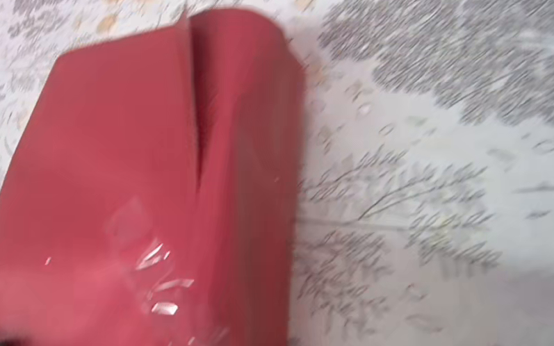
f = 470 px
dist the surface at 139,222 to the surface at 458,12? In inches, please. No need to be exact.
Measured in 3D, the distance from the surface at 139,222 to the surface at 458,12 is 7 in.
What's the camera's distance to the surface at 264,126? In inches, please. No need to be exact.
The surface at 264,126 sits 8 in from the camera.
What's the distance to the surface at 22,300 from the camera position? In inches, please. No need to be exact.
The distance from the camera to the surface at 22,300 is 7 in.
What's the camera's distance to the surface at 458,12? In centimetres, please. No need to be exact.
In this image, the depth of the surface at 458,12 is roughly 26 cm.
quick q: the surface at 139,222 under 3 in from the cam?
no
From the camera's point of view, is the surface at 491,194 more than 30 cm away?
no
